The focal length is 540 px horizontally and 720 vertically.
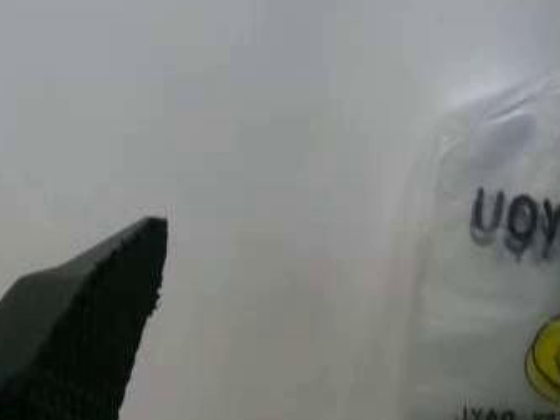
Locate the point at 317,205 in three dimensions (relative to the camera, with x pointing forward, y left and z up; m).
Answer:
(0.506, -0.036, 0.002)

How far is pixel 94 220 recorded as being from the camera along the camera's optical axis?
0.524 m

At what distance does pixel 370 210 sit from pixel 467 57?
0.136 meters

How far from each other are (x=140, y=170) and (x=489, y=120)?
31.4 cm

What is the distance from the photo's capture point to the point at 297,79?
1.606 ft

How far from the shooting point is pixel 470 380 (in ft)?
1.525

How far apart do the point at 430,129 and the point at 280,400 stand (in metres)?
0.248

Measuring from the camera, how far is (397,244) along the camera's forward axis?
50.6cm

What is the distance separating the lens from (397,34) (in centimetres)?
47.7

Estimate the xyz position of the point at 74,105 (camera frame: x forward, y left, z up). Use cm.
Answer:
(50.9, 18.3, 6.9)

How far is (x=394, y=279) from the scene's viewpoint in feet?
1.678

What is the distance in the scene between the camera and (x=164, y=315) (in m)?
0.533

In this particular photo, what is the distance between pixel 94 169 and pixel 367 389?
0.305 m

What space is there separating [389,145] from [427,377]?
161mm

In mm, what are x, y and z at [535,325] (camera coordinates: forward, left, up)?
(459, -229, -78)

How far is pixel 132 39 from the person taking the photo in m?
0.495

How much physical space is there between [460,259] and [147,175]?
0.950 feet

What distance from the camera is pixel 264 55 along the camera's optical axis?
0.489 m
